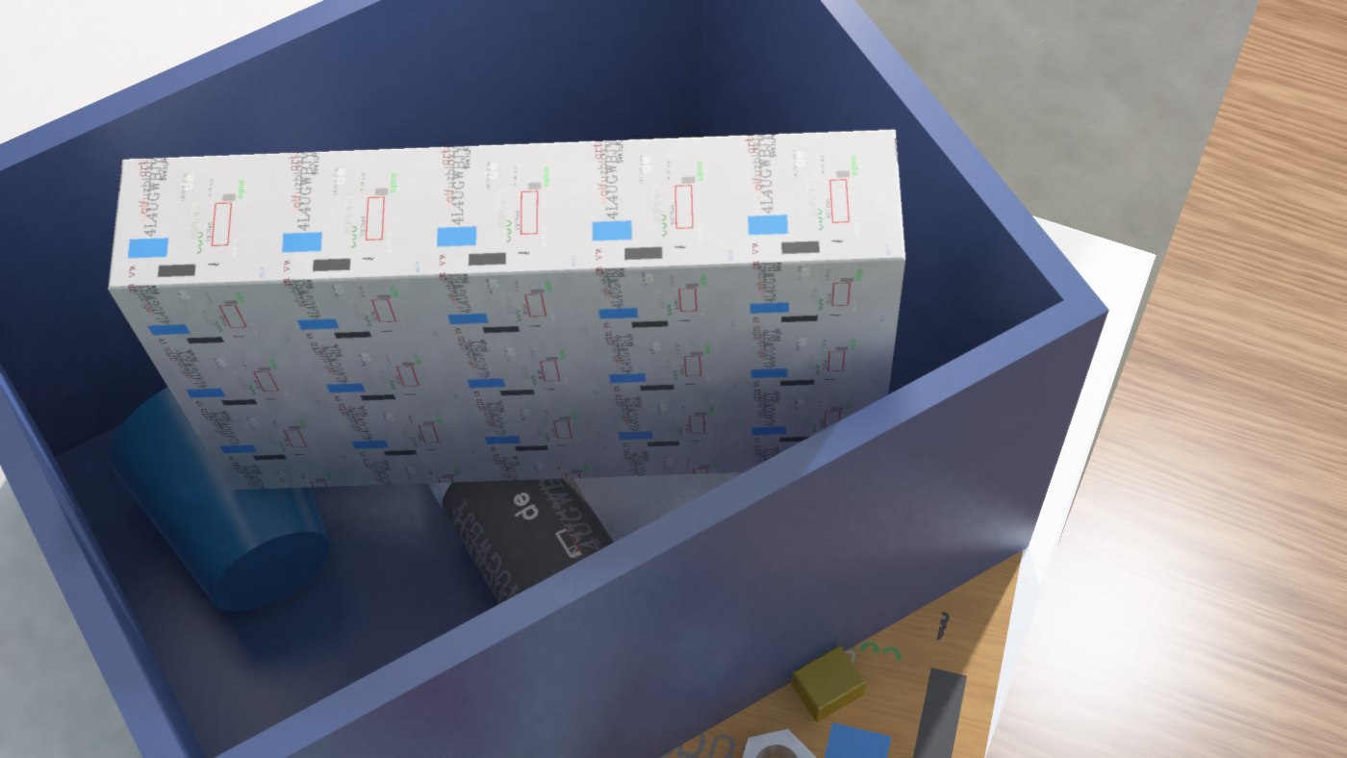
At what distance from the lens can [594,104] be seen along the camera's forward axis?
1036mm

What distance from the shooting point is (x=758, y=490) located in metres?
0.771

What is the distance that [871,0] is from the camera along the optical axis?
135.6cm

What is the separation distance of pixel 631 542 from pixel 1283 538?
126.5 cm

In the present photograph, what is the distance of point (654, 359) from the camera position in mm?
817

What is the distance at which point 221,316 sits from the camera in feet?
2.550

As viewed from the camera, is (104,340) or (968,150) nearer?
(968,150)

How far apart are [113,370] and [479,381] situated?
25.1 cm

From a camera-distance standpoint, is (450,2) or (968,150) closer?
(968,150)

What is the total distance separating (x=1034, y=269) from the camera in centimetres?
82.3

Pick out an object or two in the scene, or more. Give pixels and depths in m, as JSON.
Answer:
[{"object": "block", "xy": [828, 683], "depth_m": 0.948}, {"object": "cup", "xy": [214, 517], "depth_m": 0.928}]

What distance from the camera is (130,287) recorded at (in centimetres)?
75.5

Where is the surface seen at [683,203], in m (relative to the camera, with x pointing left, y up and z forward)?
(-0.004, 0.065, 0.760)

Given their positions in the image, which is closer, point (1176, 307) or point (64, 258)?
point (64, 258)

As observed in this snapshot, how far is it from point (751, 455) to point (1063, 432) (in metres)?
0.136

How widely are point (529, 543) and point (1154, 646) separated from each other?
1.037 meters

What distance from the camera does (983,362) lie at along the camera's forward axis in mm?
798

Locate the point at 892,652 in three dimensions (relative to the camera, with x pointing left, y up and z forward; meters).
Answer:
(-0.103, -0.129, 0.974)
